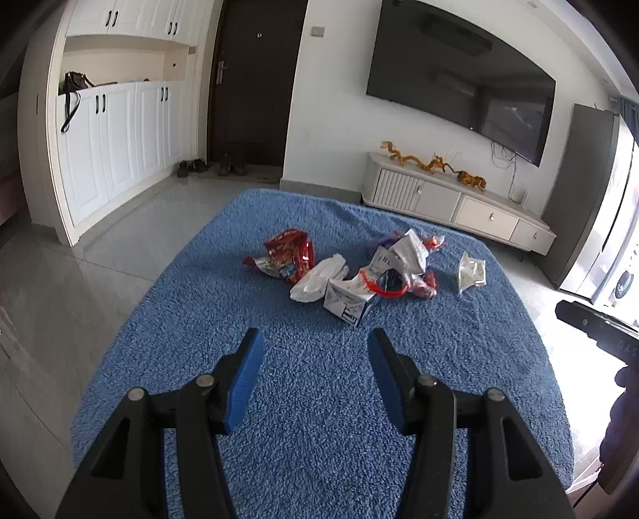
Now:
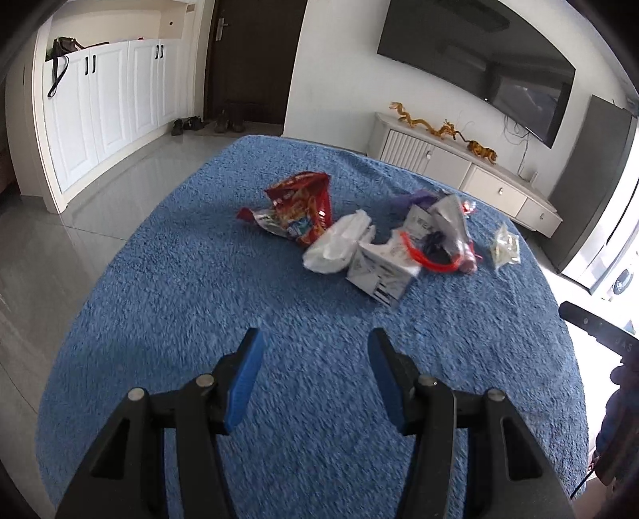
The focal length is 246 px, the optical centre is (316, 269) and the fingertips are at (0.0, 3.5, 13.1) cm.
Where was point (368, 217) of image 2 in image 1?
[343, 259]
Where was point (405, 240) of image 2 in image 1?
[364, 276]
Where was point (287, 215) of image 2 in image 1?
[279, 261]
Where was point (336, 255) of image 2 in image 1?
[313, 289]
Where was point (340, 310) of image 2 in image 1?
[318, 329]
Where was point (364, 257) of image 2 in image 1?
[333, 290]
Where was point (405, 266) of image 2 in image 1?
[364, 295]
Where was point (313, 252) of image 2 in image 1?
[297, 287]
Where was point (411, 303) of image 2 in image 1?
[374, 323]
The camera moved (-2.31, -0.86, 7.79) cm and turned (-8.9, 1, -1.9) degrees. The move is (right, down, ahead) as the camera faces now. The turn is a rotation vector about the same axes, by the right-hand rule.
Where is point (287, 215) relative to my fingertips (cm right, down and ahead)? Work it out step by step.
Same point in image 1: (279, 261)
Lens distortion: small
Without the rotation = (279, 261) rotated by (8.9, -1, 1.9) degrees = (275, 221)
Disparity in x = 275 - 287 = -12 px
Pixels from centre = 275 - 316 = -41 px
Depth = (focal length * move right - pixels from centre * move ahead) / disparity = (246 * (-2.31) - (-41) * 7.79) / (-12) = (-568.26 - (-319.39)) / (-12) = -248.87 / (-12) = 20.7 cm
Right of the camera = (x - centre x) * depth / focal length = (287 - 316) * 20.7 / 246 = -2.4 cm
Down from the camera = (y - centre y) * depth / focal length = (215 - 269) * 20.7 / 246 = -4.5 cm
From the fingertips = (right, down, depth) - fingertips = (-2.4, -4.5, 20.7) - (0.0, 3.5, 13.1) = (-2.4, -8.0, 7.6) cm
Between the fingers? no
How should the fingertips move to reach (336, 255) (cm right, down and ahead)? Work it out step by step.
Same point in image 1: (313, 289)
Lens distortion: small
Without the rotation = (313, 289) rotated by (8.9, -1, 1.9) degrees = (309, 251)
Disparity in x = 309 - 336 = -27 px
Pixels from centre = 309 - 316 = -7 px
Depth = (focal length * move right - pixels from centre * move ahead) / disparity = (246 * (-2.31) - (-7) * 7.79) / (-27) = (-568.26 - (-54.53)) / (-27) = -513.73 / (-27) = 19.0 cm
Right of the camera = (x - centre x) * depth / focal length = (336 - 316) * 19.0 / 246 = 1.5 cm
Down from the camera = (y - centre y) * depth / focal length = (255 - 269) * 19.0 / 246 = -1.1 cm
From the fingertips = (right, down, depth) - fingertips = (1.5, -1.1, 19.0) - (0.0, 3.5, 13.1) = (1.5, -4.6, 5.9) cm
Between the fingers? no
